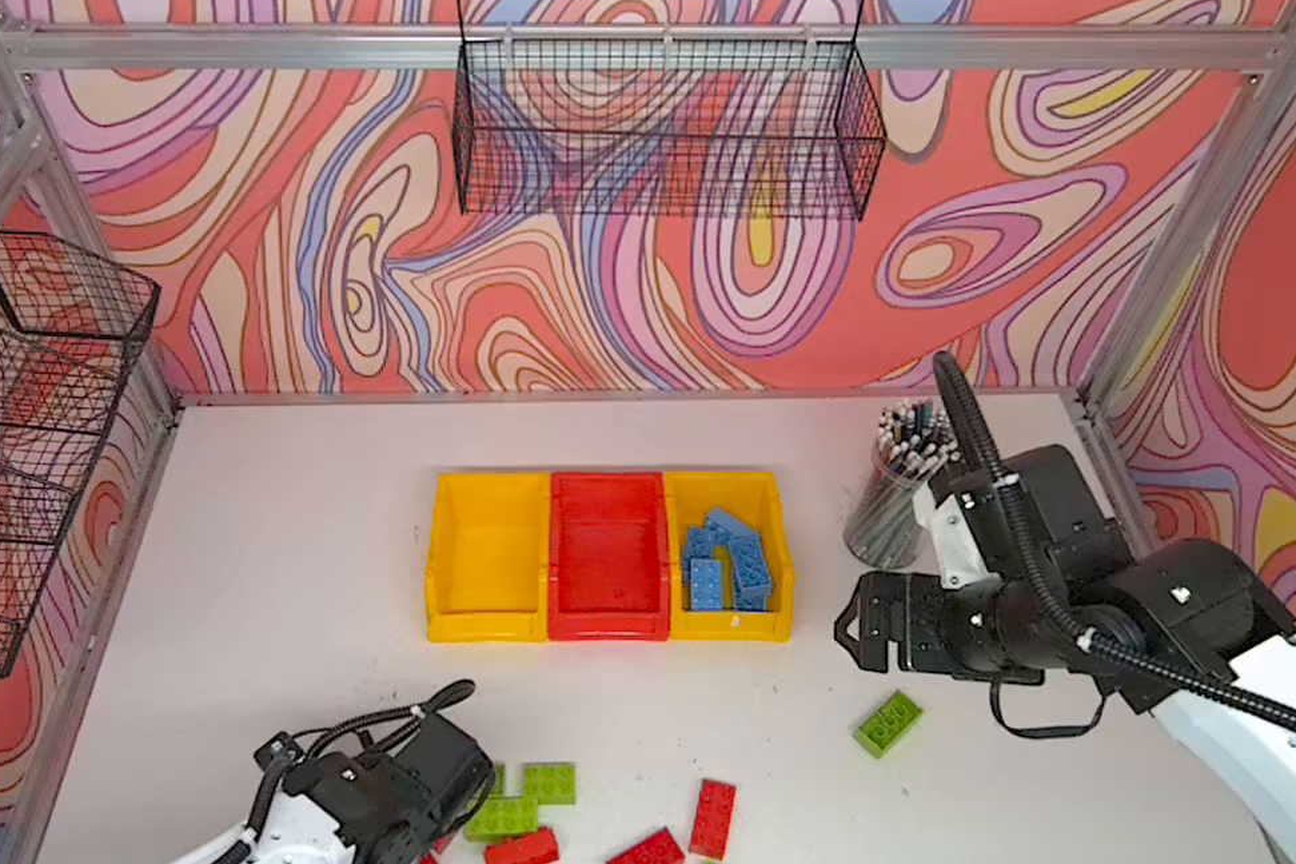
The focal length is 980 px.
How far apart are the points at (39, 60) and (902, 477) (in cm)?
91.8
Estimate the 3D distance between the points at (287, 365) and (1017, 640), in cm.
96.2
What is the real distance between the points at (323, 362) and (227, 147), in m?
0.296
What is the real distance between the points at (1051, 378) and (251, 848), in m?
1.154
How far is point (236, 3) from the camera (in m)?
0.920
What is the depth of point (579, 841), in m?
0.877
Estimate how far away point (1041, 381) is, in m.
1.303
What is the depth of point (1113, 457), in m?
1.248
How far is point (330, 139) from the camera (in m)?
1.026
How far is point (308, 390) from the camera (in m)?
1.280
